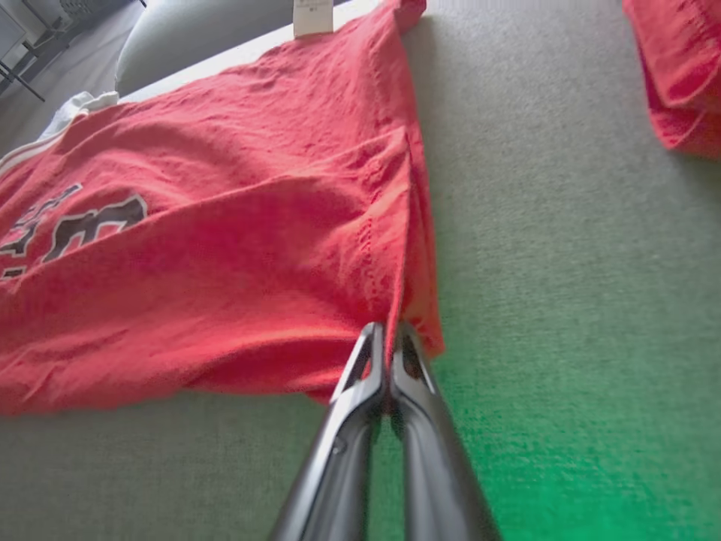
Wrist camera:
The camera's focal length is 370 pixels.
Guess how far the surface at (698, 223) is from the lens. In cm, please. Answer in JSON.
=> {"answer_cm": 10.1}
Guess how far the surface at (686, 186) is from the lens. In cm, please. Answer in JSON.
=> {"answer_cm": 10.7}
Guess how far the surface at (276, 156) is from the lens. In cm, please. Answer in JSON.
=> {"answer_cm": 17.0}
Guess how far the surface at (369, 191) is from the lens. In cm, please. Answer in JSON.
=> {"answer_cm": 13.4}
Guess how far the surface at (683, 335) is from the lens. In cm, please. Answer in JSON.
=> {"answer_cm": 9.3}
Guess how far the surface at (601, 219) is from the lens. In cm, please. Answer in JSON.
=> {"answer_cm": 11.3}
